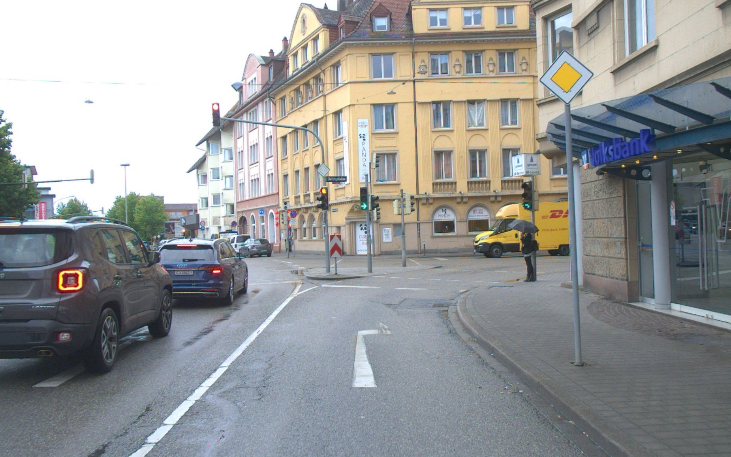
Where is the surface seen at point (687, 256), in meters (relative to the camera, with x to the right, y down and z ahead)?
(6.30, 0.52, 12.47)

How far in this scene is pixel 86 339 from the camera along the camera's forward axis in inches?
258

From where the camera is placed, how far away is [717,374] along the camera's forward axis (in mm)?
6165

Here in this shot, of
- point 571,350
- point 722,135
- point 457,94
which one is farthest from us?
point 457,94

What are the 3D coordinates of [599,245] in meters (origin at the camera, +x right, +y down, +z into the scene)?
(5.05, 0.36, 13.74)

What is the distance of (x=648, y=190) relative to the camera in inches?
484

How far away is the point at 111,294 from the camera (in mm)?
7027

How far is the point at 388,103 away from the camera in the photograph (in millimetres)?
43149

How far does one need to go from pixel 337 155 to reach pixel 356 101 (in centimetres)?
431

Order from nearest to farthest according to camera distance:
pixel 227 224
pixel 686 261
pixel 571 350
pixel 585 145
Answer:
pixel 571 350 → pixel 585 145 → pixel 686 261 → pixel 227 224

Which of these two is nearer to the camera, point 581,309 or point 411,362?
point 411,362

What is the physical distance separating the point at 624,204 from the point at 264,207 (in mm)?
51789

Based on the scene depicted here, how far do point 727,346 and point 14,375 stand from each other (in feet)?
26.1

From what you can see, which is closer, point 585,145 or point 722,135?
point 722,135

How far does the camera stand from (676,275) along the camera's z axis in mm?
12534

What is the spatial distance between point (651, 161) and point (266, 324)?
23.2 feet

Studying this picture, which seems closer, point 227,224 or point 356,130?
point 356,130

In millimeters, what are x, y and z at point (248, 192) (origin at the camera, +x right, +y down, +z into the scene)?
(-12179, -3565, 66637)

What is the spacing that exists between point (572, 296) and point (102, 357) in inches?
386

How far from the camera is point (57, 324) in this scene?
6.46 metres

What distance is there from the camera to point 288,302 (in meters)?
14.0

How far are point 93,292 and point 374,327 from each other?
4766 mm

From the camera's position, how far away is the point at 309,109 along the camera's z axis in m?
49.2
